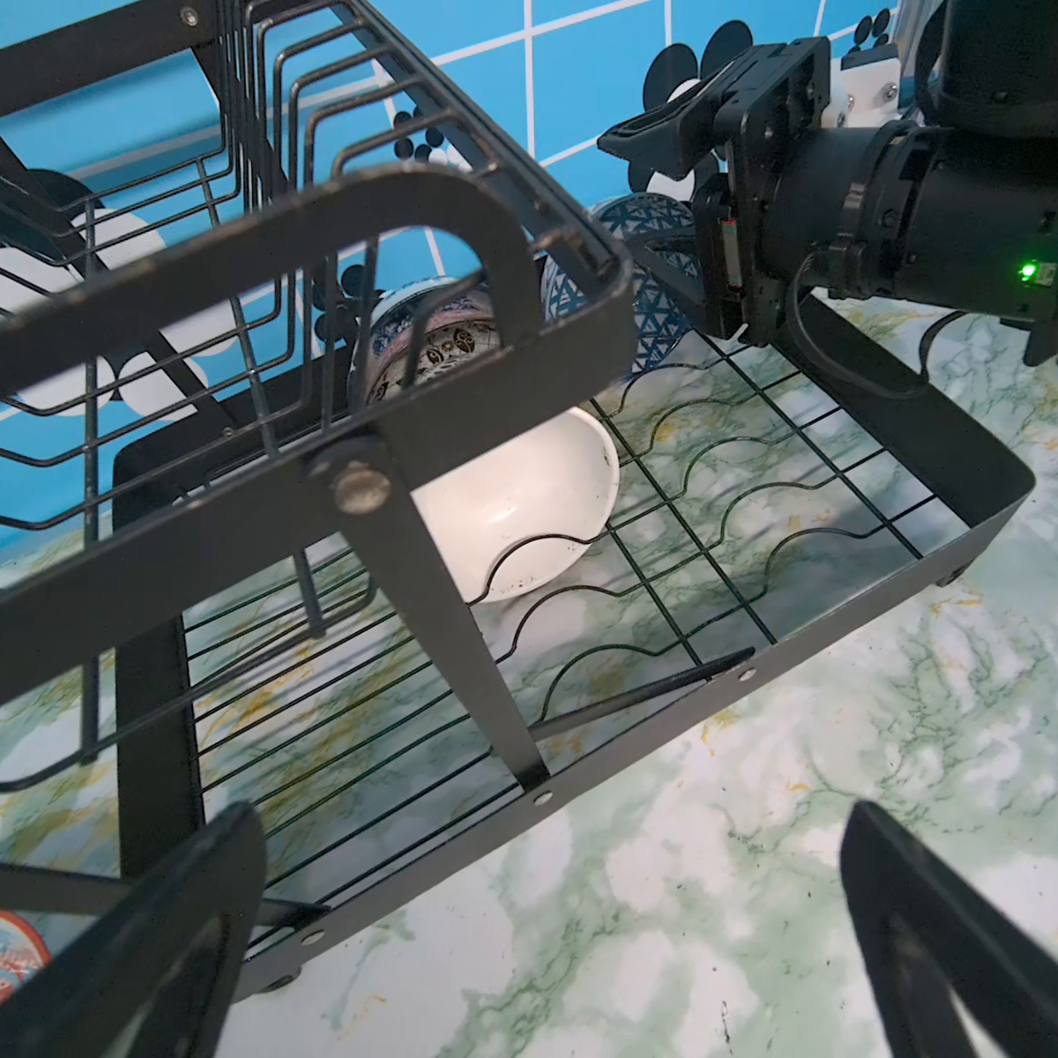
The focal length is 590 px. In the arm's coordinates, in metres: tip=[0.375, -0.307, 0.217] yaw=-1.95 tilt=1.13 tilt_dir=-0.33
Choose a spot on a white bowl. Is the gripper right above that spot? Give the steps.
White bowl: pixel (525, 514)
Going straight down, the gripper lands at: (597, 933)
Gap right in the image ≈ -0.028 m
Gap up in the image ≈ 0.186 m
Image right, in the arm's axes = (cos(yaw), sin(yaw)) = (cos(-1.95), sin(-1.95)) = (-0.370, -0.929)
Image up, in the arm's axes = (-sin(yaw), cos(yaw)) = (0.929, -0.370)
Move = gap right · image right + gap up · image up = -0.028 · (-0.370, -0.929) + 0.186 · (0.929, -0.370) = (0.183, -0.043) m
New position = tip + move = (0.375, -0.307) + (0.183, -0.043) = (0.558, -0.350) m
Length of the move = √(0.183² + (-0.043)²) = 0.188 m
Lined up (within 0.02 m)? 0.188 ≥ 0.02, so no
